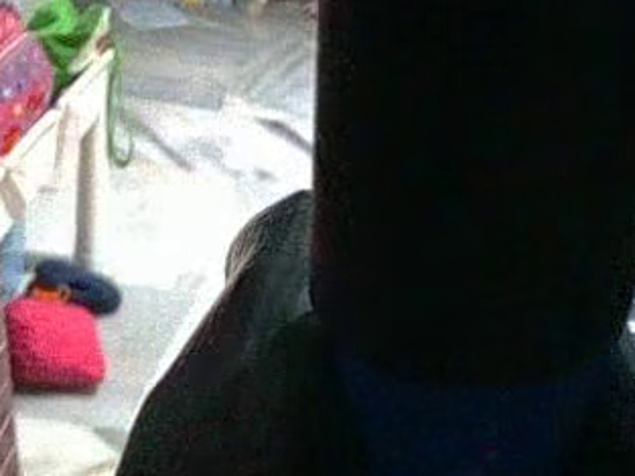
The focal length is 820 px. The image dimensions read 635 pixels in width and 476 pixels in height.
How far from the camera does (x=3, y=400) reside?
89.8cm

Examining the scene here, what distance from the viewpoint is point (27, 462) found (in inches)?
42.23

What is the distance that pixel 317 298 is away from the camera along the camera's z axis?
65mm

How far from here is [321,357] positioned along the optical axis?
0.206 ft

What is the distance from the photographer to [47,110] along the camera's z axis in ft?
3.350

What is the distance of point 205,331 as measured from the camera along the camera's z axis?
70mm

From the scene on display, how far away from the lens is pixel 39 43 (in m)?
1.094

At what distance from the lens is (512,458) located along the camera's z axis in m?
0.063

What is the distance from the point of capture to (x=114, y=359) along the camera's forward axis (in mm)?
1233
